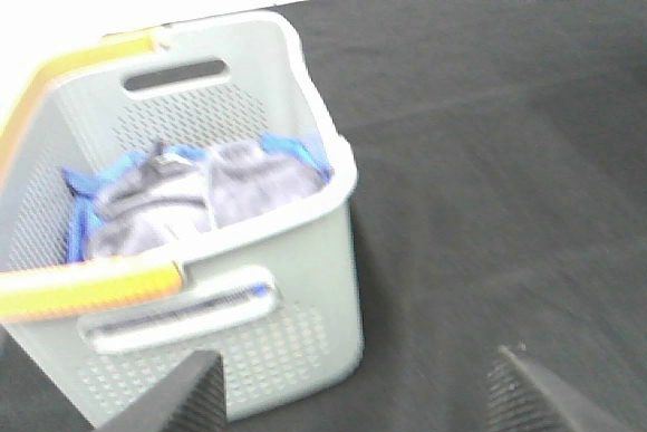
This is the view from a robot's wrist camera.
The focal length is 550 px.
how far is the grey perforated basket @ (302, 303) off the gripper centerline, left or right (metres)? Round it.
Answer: 0.03 metres to the left
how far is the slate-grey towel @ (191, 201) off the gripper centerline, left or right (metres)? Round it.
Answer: 0.14 metres to the left
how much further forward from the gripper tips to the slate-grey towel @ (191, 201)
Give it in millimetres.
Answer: around 357 millimetres
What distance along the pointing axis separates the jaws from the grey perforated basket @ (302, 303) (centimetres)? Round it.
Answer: around 24 centimetres
